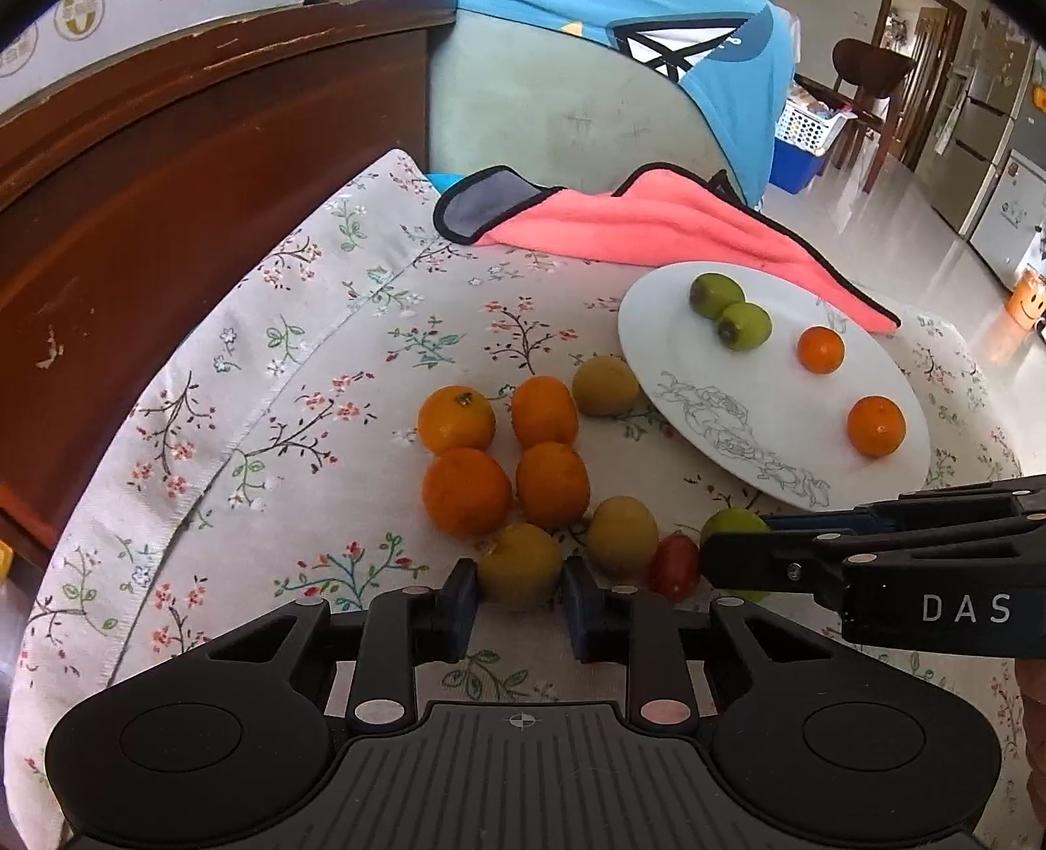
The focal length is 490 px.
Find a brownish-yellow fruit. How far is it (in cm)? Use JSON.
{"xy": [605, 388], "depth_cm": 21.2}
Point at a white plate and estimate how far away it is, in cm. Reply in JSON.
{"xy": [768, 420], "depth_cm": 22.8}
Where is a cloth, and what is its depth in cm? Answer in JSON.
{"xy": [259, 476], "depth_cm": 19.2}
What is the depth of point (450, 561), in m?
0.17
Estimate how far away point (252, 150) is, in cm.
19.7
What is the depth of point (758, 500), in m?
0.20
